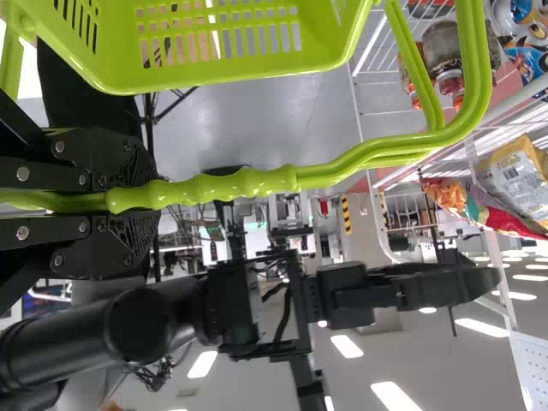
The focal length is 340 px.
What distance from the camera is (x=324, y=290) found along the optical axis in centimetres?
32.4

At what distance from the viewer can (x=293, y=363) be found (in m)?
0.34

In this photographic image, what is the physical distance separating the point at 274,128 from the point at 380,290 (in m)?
2.68

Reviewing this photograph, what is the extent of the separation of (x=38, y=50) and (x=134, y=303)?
3.964 ft

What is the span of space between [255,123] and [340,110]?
0.69 m

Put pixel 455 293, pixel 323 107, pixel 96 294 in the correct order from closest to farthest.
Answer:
1. pixel 455 293
2. pixel 96 294
3. pixel 323 107

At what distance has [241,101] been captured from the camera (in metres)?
2.36

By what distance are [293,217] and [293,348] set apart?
4817 millimetres

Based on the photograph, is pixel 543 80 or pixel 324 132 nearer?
pixel 543 80

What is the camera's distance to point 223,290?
0.35 m

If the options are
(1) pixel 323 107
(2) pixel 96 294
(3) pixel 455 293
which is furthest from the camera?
(1) pixel 323 107

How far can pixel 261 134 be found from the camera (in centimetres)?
300.6

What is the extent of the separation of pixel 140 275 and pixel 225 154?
2.10 metres

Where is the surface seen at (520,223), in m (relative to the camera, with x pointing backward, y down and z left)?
(-0.547, 0.036, -0.406)

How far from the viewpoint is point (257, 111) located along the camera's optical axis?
253.1cm

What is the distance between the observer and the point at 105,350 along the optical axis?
0.33 m

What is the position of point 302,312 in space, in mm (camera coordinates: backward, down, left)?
(-330, 108, -29)

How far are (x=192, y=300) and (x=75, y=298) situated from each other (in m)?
1.28

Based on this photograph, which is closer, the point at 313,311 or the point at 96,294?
the point at 313,311

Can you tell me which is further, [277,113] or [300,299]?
[277,113]

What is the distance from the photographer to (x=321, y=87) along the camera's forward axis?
2.29 meters

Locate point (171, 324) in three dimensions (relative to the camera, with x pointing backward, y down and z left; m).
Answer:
(-0.340, 0.125, 0.103)

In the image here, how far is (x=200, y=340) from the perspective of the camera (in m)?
0.35
